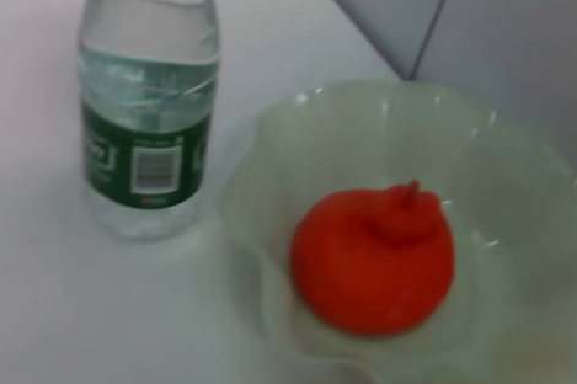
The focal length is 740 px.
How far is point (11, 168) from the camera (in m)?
0.40
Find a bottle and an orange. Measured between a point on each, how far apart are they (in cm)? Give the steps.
Bottle: pixel (145, 116), depth ≈ 32.5 cm
Orange: pixel (373, 262), depth ≈ 36.3 cm
Offset across the image ≈ 11.7 cm
Depth offset = 36.3 - 32.5 = 3.8 cm
Total distance = sqrt(offset across the image^2 + depth offset^2) = sqrt(11.7^2 + 3.8^2) = 12.3 cm
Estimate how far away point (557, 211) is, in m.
0.43
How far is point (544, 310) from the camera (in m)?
0.41
